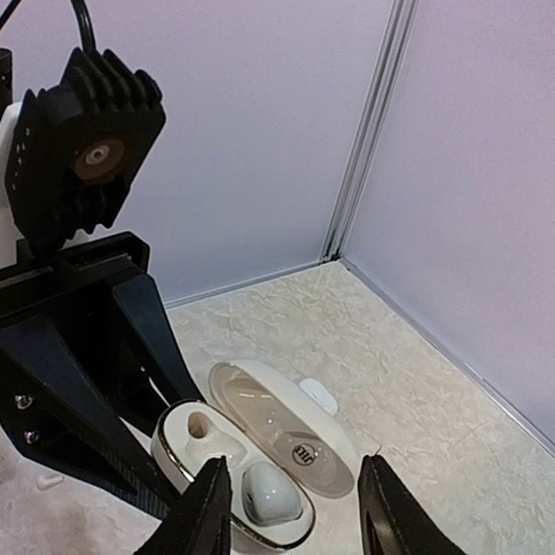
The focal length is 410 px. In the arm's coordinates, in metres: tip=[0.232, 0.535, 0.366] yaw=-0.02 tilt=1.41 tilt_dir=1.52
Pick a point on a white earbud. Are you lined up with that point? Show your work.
White earbud: pixel (270, 494)
Going straight down, the gripper lands at: (289, 486)
Gap right in the picture ≈ -0.005 m
Gap up in the picture ≈ -0.003 m
Picture right, in the arm's axes = (cos(yaw), sin(yaw)) = (cos(-0.02), sin(-0.02)) = (1.000, -0.020)
Picture up, in the arm's axes = (-sin(yaw), cos(yaw)) = (0.020, 1.000)
Move = gap right × picture right + gap up × picture up = -0.005 × (1.000, -0.020) + (-0.003) × (0.020, 1.000) = (-0.005, -0.003) m
Goal = tip + move = (0.232, 0.535) + (-0.005, -0.003) = (0.227, 0.532) m
Length of the move = √((-0.005)² + (-0.003)²) = 0.006 m
Lined up (within 0.02 m)? 0.006 < 0.02, so yes
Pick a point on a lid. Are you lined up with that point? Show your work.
Lid: pixel (267, 405)
Going straight down, the gripper lands at: (289, 486)
Gap right in the picture ≈ -0.007 m
Gap up in the picture ≈ 0.021 m
Picture right, in the arm's axes = (cos(yaw), sin(yaw)) = (cos(-0.02), sin(-0.02)) = (1.000, -0.020)
Picture up, in the arm's axes = (-sin(yaw), cos(yaw)) = (0.020, 1.000)
Move = gap right × picture right + gap up × picture up = -0.007 × (1.000, -0.020) + 0.021 × (0.020, 1.000) = (-0.007, 0.021) m
Goal = tip + move = (0.232, 0.535) + (-0.007, 0.021) = (0.225, 0.556) m
Length of the move = √((-0.007)² + 0.021²) = 0.022 m
Lined up (within 0.02 m)? 0.022 ≥ 0.02, so no
